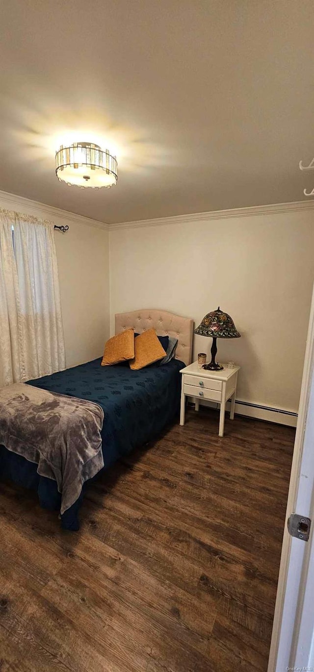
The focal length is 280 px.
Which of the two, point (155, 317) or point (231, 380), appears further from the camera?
point (155, 317)

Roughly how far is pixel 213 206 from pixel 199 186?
2.06 ft

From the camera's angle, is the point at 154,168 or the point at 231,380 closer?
the point at 154,168

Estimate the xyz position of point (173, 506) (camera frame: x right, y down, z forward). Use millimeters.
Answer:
(116, 1168, 1898)

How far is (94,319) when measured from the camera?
385cm

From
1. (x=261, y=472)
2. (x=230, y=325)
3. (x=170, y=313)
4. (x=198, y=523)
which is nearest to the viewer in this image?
(x=198, y=523)

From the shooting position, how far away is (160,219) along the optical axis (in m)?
3.42

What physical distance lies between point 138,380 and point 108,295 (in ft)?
5.78

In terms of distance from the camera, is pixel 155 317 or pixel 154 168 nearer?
pixel 154 168

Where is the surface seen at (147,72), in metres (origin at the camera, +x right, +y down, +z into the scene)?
(-0.04, -1.05, 1.11)

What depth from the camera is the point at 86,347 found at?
3770 millimetres

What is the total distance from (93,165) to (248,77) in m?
0.87

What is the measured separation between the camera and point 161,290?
11.8 ft

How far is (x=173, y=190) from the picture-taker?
245 centimetres

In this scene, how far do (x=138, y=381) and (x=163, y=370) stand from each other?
1.36ft

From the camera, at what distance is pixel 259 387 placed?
3129mm

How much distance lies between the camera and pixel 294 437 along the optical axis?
9.25 ft

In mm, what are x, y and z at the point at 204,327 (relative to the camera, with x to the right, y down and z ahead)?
(489, -90, 2830)

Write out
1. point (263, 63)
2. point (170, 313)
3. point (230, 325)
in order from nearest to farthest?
1. point (263, 63)
2. point (230, 325)
3. point (170, 313)

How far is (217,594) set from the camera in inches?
53.6

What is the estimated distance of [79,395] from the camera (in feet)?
7.34

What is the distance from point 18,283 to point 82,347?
1.23m

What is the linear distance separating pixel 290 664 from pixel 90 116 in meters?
2.17
